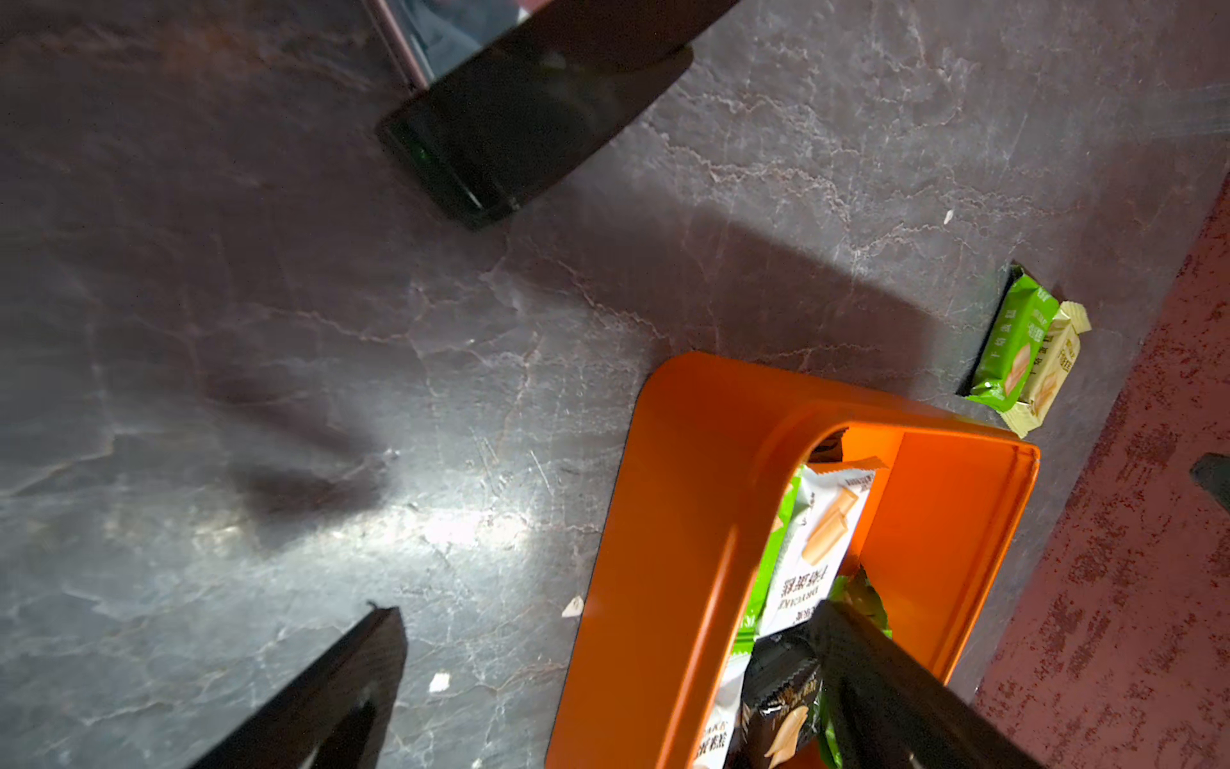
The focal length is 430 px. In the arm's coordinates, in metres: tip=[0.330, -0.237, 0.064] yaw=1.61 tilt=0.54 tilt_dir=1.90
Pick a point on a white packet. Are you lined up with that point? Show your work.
White packet: at (835, 492)
Where the gripper would land: (529, 501)
Error right in the picture ≈ 0.105 m
Error up in the picture ≈ -0.009 m (as if seen from straight overhead; perspective puts the point's pixel above the landing spot)
Picture right, in the arm's axes = (cos(yaw), sin(yaw)) = (cos(1.61), sin(1.61)) = (-0.039, 0.999)
Picture up, in the arm's axes = (-sin(yaw), cos(yaw)) = (-0.999, -0.039)
Move = error right × picture right + error up × picture up = 0.105 × (-0.039, 0.999) + (-0.009) × (-0.999, -0.039) = (0.005, 0.105) m
Goal = tip + move = (0.330, -0.237) + (0.005, 0.105) = (0.335, -0.132) m
Length of the move = √(0.005² + 0.105²) = 0.105 m
Lined up (within 0.02 m)? 0.105 ≥ 0.02, so no
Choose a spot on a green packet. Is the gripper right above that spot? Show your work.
Green packet: at (1027, 311)
Where the gripper would land: (529, 501)
Error right in the picture ≈ 0.300 m
Error up in the picture ≈ 0.034 m
Picture right, in the arm's axes = (cos(yaw), sin(yaw)) = (cos(1.61), sin(1.61)) = (-0.039, 0.999)
Picture up, in the arm's axes = (-sin(yaw), cos(yaw)) = (-0.999, -0.039)
Move = error right × picture right + error up × picture up = 0.300 × (-0.039, 0.999) + 0.034 × (-0.999, -0.039) = (-0.046, 0.298) m
Goal = tip + move = (0.330, -0.237) + (-0.046, 0.298) = (0.284, 0.061) m
Length of the move = √((-0.046)² + 0.298²) = 0.302 m
Lined up (within 0.02 m)? 0.302 ≥ 0.02, so no
